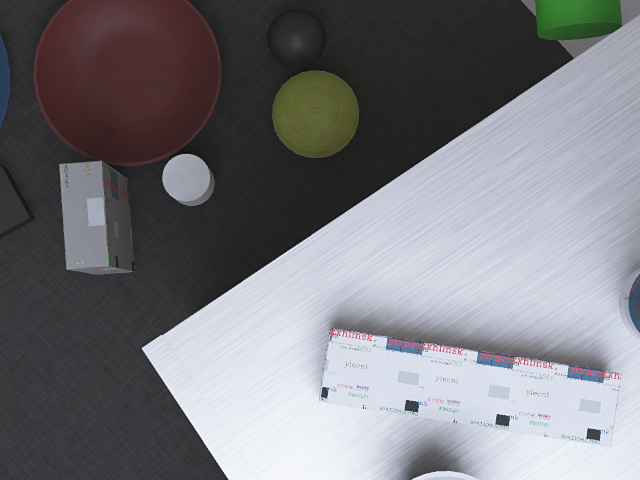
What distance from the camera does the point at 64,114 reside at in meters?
1.341

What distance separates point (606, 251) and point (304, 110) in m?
0.428

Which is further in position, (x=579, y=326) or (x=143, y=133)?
(x=143, y=133)

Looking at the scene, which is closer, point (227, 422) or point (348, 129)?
point (227, 422)

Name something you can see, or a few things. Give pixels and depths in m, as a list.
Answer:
- cylinder (188, 179): 1.300 m

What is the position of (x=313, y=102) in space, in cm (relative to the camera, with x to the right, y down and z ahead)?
(-0.6, -12.6, 128.3)

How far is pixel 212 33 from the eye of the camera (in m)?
1.329

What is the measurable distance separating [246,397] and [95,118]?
0.511 metres

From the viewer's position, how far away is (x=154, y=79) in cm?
135.7

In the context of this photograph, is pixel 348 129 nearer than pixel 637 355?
No

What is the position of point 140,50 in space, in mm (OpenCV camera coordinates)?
(-174, -184, 1358)

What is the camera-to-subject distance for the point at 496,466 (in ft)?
3.025

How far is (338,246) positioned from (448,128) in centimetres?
45.7

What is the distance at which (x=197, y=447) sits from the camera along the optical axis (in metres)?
1.342

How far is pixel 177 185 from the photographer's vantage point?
4.263ft

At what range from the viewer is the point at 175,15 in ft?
4.417

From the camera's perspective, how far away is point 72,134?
52.52 inches

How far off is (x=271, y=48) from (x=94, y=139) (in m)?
0.191
